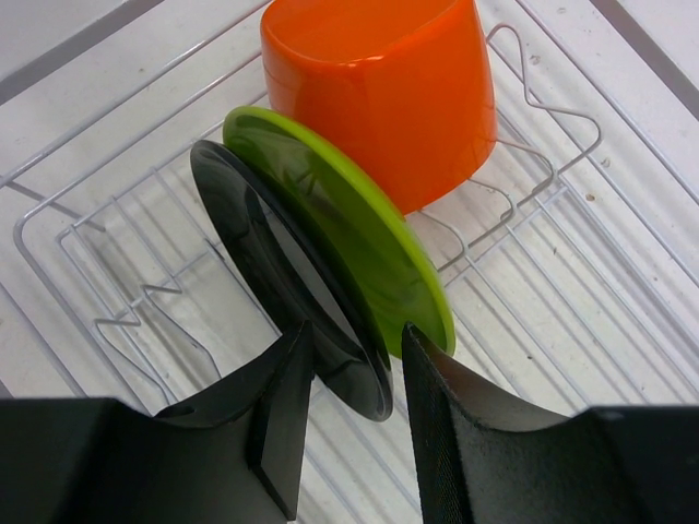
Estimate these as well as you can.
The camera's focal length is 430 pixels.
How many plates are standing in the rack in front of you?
Two plates
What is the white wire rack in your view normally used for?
It is normally used for holding dishes while they dry.
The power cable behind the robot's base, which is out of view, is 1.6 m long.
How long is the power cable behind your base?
1.6 m
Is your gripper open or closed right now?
It is open
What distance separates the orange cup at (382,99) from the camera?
Approx. 0.165 metres
